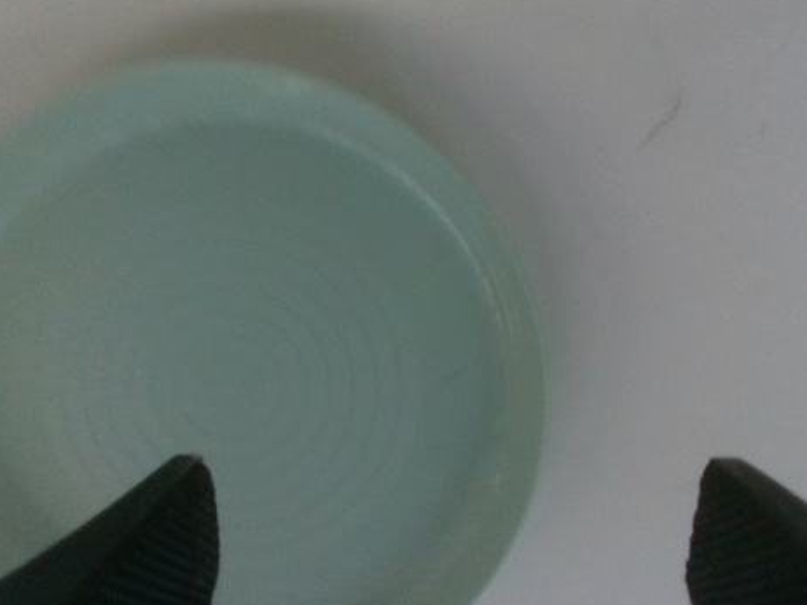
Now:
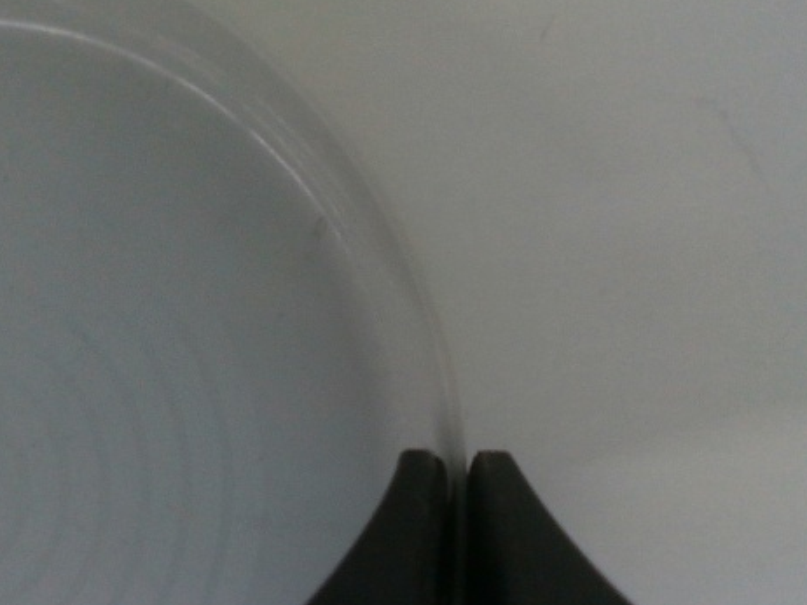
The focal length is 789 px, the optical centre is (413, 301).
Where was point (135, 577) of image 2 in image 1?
out of view
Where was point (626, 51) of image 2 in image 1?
out of view
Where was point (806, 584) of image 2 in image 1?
out of view
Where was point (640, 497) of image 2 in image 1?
out of view
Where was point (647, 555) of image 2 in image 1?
out of view
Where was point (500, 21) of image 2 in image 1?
out of view
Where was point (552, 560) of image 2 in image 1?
on the gripper
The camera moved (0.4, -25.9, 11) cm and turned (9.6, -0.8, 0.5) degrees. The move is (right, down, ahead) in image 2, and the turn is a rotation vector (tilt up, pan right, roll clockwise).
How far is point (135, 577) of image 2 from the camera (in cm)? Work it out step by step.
Same point in image 1: out of view, so can't triangulate
Depth ≈ 14.8 cm
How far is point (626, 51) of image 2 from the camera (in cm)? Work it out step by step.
Same point in image 1: out of view, so can't triangulate
Depth ≈ 14.6 cm
